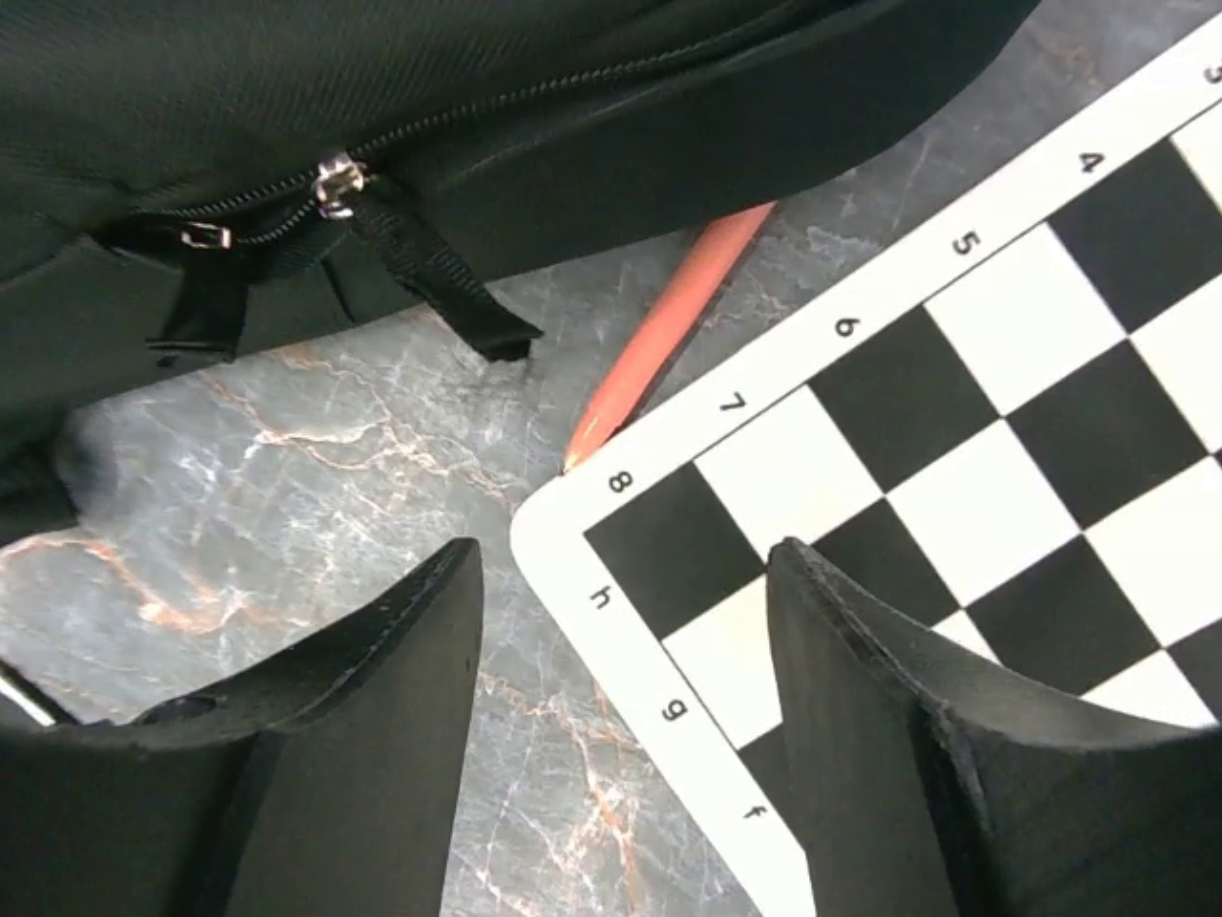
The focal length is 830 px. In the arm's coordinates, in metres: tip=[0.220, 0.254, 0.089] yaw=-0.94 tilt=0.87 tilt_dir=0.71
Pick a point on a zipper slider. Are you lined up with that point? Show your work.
Zipper slider: pixel (342, 172)
Where the gripper would land if lowered vertically: (656, 515)
Gap right in the picture: about -0.043 m
Gap up in the picture: about 0.063 m
Picture right, in the arm's axes = (cos(yaw), sin(yaw)) = (cos(-0.94), sin(-0.94)) = (0.590, -0.808)
Picture up, in the arm's axes = (-sin(yaw), cos(yaw)) = (0.808, 0.590)
Move = gap right * picture right + gap up * picture up = -0.043 * (0.590, -0.808) + 0.063 * (0.808, 0.590) = (0.026, 0.072) m
Target = tip + move = (0.220, 0.254) + (0.026, 0.072) = (0.246, 0.326) m
Distance to move = sqrt(0.026^2 + 0.072^2) = 0.077 m
Lined up (within 0.02 m)? 0.077 >= 0.02, so no
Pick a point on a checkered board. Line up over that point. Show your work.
Checkered board: pixel (1091, 425)
Where the gripper would land if lowered vertically: (656, 515)
Gap right in the picture: about 0.115 m
Gap up in the picture: about 0.025 m
Picture right, in the arm's axes = (cos(yaw), sin(yaw)) = (cos(-0.94), sin(-0.94)) = (0.590, -0.808)
Picture up, in the arm's axes = (-sin(yaw), cos(yaw)) = (0.808, 0.590)
Move = gap right * picture right + gap up * picture up = 0.115 * (0.590, -0.808) + 0.025 * (0.808, 0.590) = (0.088, -0.078) m
Target = tip + move = (0.220, 0.254) + (0.088, -0.078) = (0.308, 0.176) m
Distance to move = sqrt(0.088^2 + (-0.078)^2) = 0.118 m
Lined up before the move (within 0.02 m)? 0.118 >= 0.02, so no
